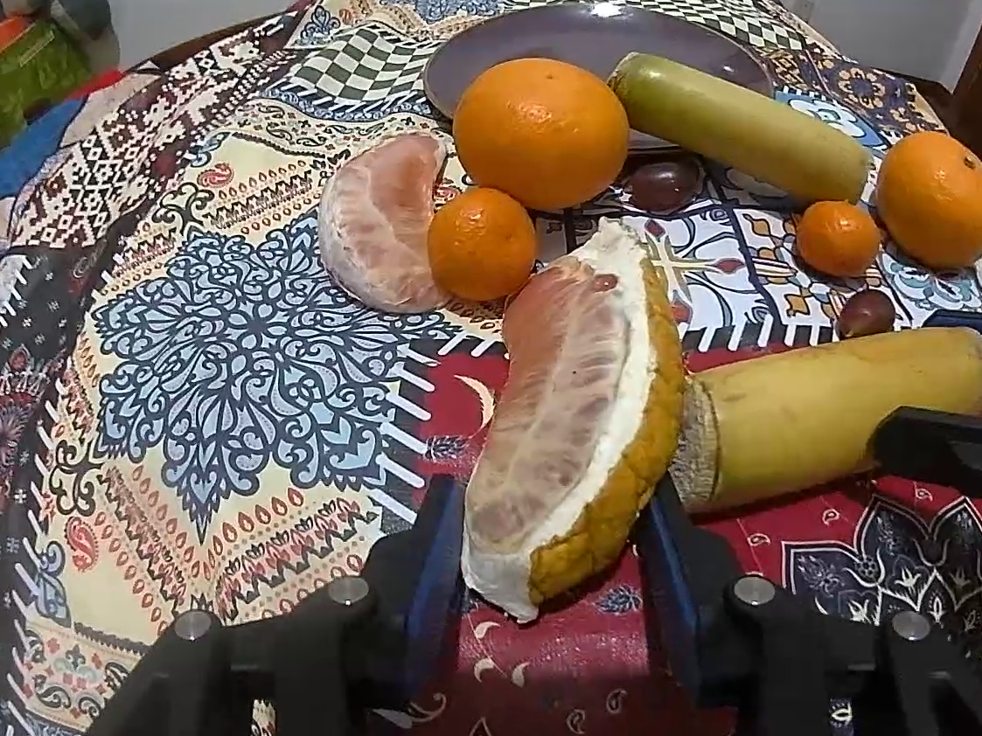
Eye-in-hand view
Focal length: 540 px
What gripper opening do I need for the small orange located at <482, 240>? Approximately 3.5 centimetres
How far away does the patchwork cloth located at <181, 422> sit from the point where this was shot? Approximately 12.8 centimetres
Hey, which is nearer the camera, the plate located at <588, 36> or the small orange located at <482, 240>? The small orange
